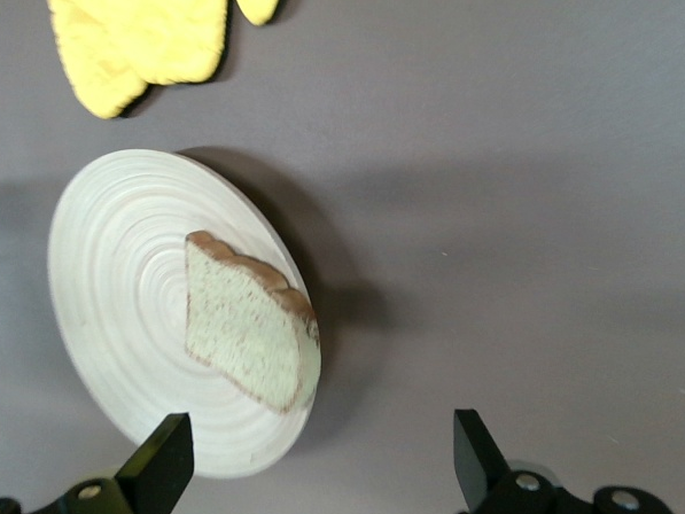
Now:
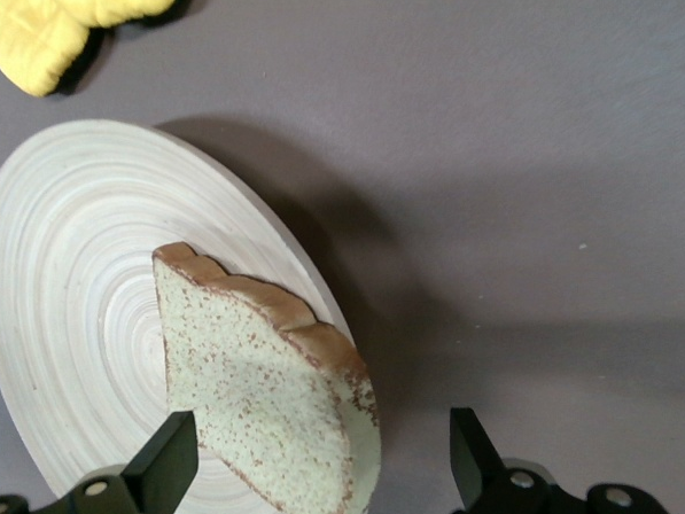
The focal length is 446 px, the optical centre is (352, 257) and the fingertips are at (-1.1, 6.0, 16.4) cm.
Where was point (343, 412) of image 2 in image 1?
[299, 338]
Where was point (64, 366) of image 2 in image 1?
[107, 309]
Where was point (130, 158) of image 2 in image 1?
[175, 175]
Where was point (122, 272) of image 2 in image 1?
[157, 246]
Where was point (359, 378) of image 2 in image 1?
[310, 319]
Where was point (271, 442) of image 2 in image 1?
[256, 359]
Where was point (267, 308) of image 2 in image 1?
[261, 276]
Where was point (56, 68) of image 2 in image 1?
[122, 103]
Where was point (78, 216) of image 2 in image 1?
[130, 206]
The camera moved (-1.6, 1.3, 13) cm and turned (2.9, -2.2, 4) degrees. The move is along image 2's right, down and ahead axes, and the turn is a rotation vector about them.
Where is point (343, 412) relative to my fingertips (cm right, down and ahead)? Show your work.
Match in image 1: (299, 338)
Lens distortion: small
Corrected for the turn = (299, 338) rotated by (-2.9, 2.2, -4) degrees = (322, 364)
Parallax in y = 364 - 412 = -48 px
Pixels from centre = 364 - 257 = 107 px
Depth = (focal length * move down - pixels from centre * move ahead) / parallax = (446 * 1.3 - 107 * 13) / (-48) = (579.8 - 1391) / (-48) = -811.2 / (-48) = 16.9 cm
Right of the camera = (x - centre x) * depth / focal length = (343 - 352) * 16.9 / 446 = -0.3 cm
Down from the camera = (y - centre y) * depth / focal length = (412 - 257) * 16.9 / 446 = 5.9 cm
From the fingertips = (right, down, depth) - fingertips = (-0.3, 5.9, 16.9) - (-1.1, 6.0, 16.4) = (0.8, -0.1, 0.5) cm
Is that point where the fingertips would close? maybe
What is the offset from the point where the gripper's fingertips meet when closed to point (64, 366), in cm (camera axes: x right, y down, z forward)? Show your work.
Match in image 1: (107, 309)
Lens distortion: small
Corrected for the turn = (107, 309) rotated by (-2.9, 2.2, -4) degrees = (132, 347)
Parallax in x = 132 - 64 = 68 px
Pixels from centre = 132 - 352 = -220 px
Depth = (focal length * move right - pixels from centre * move ahead) / parallax = (446 * (-1.6) - (-220) * 13) / 68 = (-713.6 - (-2860)) / 68 = 2146.4 / 68 = 31.6 cm
Right of the camera ≈ -20.7 cm
Down from the camera ≈ 7.8 cm
From the fingertips = (right, down, depth) - fingertips = (-20.7, 7.8, 31.6) - (-1.1, 6.0, 16.4) = (-19.6, 1.8, 15.2) cm
Is that point where the fingertips would close? no
